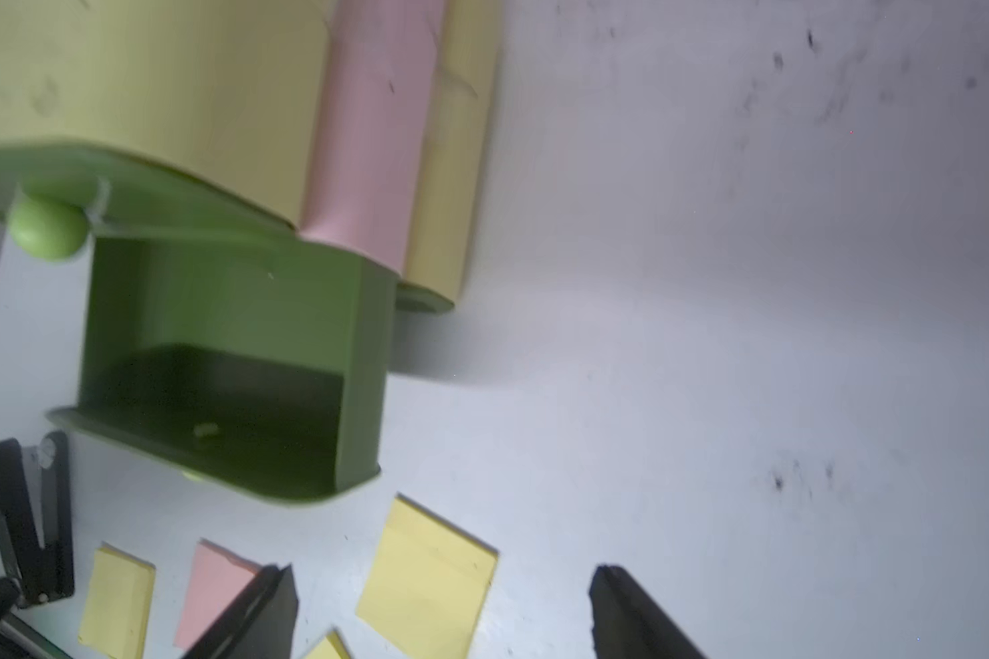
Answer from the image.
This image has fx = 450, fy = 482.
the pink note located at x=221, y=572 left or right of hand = Left.
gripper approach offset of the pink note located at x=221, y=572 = 17.6 cm.
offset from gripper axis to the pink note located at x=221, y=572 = 16.8 cm left, 22.8 cm down.
